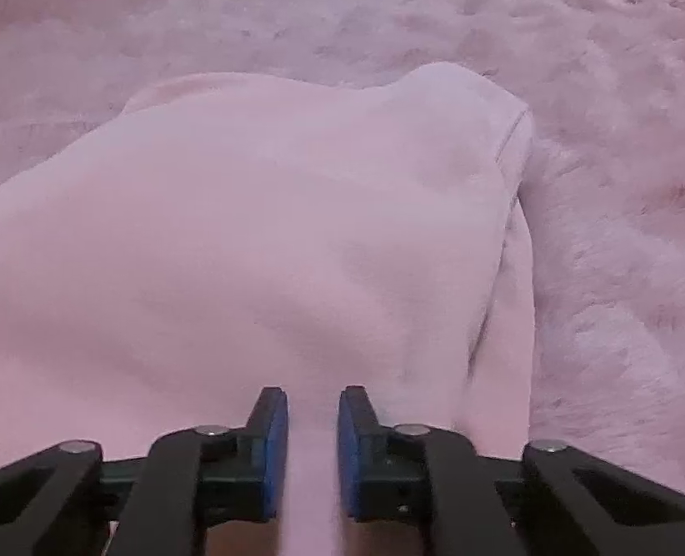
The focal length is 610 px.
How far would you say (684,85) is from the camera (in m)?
0.383

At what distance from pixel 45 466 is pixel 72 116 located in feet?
1.645

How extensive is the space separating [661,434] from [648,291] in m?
0.072

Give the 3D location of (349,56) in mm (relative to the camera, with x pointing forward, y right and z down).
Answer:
(522, 7, -196)

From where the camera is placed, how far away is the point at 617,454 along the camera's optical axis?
0.623 feet

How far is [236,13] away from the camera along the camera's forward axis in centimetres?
72.0

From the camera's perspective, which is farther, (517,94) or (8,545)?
(517,94)

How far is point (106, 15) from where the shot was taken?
83.9 centimetres

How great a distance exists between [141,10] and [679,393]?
872mm

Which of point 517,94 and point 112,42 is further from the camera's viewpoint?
point 112,42

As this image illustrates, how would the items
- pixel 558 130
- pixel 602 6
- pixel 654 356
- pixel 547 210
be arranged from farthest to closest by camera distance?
pixel 602 6
pixel 558 130
pixel 547 210
pixel 654 356

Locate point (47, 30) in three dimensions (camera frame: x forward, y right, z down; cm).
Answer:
(84.8, -46.7, -39.4)

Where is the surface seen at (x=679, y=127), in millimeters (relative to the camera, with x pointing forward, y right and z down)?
(339, 212, -92)

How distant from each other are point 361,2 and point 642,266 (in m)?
0.545

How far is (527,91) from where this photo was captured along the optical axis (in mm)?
408

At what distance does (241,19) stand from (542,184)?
520 millimetres

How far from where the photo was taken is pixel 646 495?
0.259 ft

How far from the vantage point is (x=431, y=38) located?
532 mm

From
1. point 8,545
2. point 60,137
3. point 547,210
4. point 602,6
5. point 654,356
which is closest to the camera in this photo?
point 8,545

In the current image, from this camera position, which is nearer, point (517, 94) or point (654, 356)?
point (654, 356)

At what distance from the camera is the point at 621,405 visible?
0.205 meters

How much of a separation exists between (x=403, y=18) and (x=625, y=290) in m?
0.446

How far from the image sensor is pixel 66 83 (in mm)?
595
